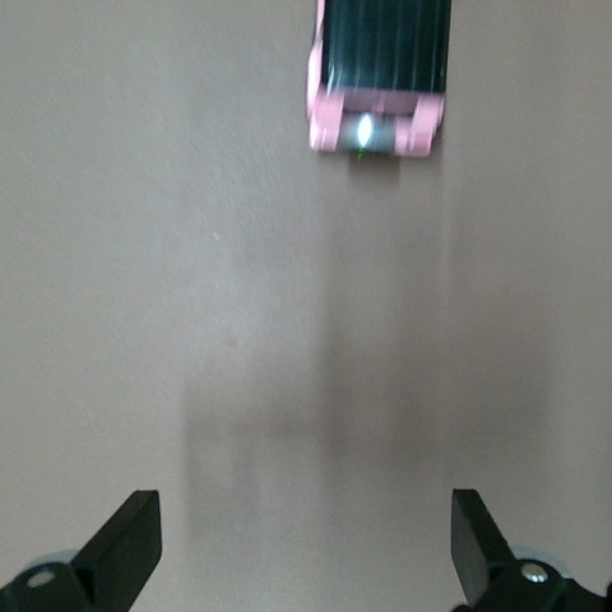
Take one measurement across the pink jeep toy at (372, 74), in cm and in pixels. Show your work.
True span ≈ 5.1 cm
Edge pixels: (308, 70), (446, 79)
Span in pixels = √((446 - 308)² + (79 - 70)²) = 138 px
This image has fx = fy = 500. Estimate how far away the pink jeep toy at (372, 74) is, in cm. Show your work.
Distance = focal length · true span / span in pixels = 500 · 5.1 / 138 = 18.5 cm
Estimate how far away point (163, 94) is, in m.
0.208
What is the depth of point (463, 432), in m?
0.222
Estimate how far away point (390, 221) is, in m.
0.215
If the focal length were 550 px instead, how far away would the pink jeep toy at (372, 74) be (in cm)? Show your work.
Distance = focal length · true span / span in pixels = 550 · 5.1 / 138 = 20.3 cm
